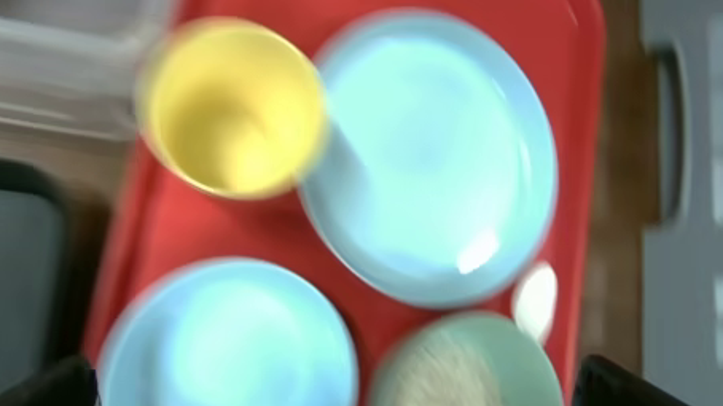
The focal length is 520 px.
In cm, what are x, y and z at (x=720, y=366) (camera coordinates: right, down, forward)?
(24.0, 11.0, 35.3)

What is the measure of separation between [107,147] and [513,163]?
26.2 centimetres

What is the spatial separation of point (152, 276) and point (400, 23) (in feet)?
0.705

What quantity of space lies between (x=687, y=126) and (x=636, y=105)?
0.153 ft

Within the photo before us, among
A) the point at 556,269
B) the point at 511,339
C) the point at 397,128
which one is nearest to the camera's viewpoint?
the point at 511,339

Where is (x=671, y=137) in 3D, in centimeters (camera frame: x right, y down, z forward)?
(24.6, -5.2, 41.8)

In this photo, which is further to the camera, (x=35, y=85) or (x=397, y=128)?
(x=397, y=128)

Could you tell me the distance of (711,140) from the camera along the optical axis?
14.96 inches

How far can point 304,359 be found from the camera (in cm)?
29.0

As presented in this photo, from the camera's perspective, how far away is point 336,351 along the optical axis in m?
0.270

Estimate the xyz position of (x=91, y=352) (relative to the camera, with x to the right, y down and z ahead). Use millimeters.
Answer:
(-135, 75, 253)

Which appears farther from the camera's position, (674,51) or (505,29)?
(674,51)

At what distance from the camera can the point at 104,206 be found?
270 millimetres

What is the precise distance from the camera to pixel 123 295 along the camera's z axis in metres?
0.267

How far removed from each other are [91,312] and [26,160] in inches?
3.37

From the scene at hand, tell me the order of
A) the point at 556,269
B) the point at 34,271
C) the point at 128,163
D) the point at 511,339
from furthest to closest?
the point at 556,269 → the point at 511,339 → the point at 128,163 → the point at 34,271

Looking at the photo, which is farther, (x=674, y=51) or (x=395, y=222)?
(x=674, y=51)

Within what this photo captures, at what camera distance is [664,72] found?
43.2 centimetres

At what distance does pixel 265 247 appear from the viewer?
11.77 inches

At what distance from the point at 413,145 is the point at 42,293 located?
23.0cm

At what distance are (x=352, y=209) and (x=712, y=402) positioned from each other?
0.276 m

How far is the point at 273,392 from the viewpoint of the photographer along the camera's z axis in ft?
0.942

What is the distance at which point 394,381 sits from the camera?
1.015 ft
